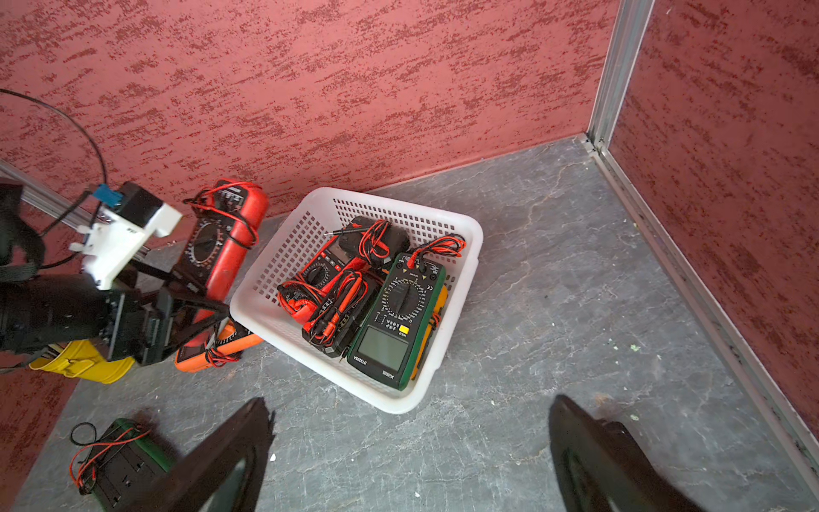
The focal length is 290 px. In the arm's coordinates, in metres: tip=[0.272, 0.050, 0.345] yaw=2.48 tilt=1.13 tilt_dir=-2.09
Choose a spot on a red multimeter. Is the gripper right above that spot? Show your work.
Red multimeter: at (230, 248)
Where the gripper would land: (482, 464)
Error right in the picture ≈ -0.238 m
Error up in the picture ≈ 0.184 m
Picture right, in the arm's axes = (cos(yaw), sin(yaw)) = (cos(2.48), sin(2.48)) = (-0.789, 0.614)
Picture up, in the arm's axes = (-sin(yaw), cos(yaw)) = (-0.614, -0.789)
Move = error right × picture right + error up × picture up = -0.238 × (-0.789, 0.614) + 0.184 × (-0.614, -0.789) = (0.075, -0.291) m
Target = tip + move = (0.272, 0.050) + (0.075, -0.291) = (0.347, -0.241) m
Length of the move = √(0.075² + (-0.291)²) = 0.301 m
Lined up (within 0.02 m)? 0.301 ≥ 0.02, so no
